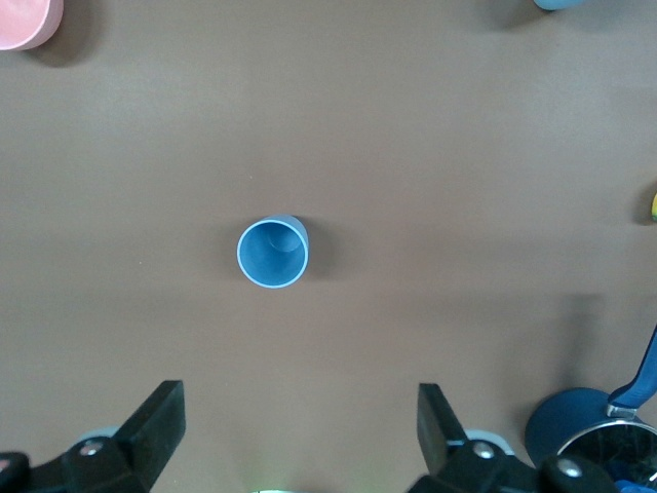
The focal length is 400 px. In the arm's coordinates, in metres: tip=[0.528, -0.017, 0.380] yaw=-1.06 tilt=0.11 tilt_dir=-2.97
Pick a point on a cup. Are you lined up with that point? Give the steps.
Cup: pixel (272, 247)
Going straight down, the gripper lands at: (330, 230)
Error right in the picture ≈ -0.077 m
Error up in the picture ≈ -0.020 m
Picture right, in the arm's axes = (cos(yaw), sin(yaw)) = (cos(-1.06), sin(-1.06)) = (0.489, -0.872)
Picture up, in the arm's axes = (-sin(yaw), cos(yaw)) = (0.872, 0.489)
Move = error right · picture right + error up · picture up = -0.077 · (0.489, -0.872) + (-0.020) · (0.872, 0.489) = (-0.055, 0.057) m
New position = tip + move = (0.528, -0.017) + (-0.055, 0.057) = (0.473, 0.040) m
Length of the move = √((-0.055)² + 0.057²) = 0.079 m
Lined up (within 0.02 m)? 0.079 ≥ 0.02, so no
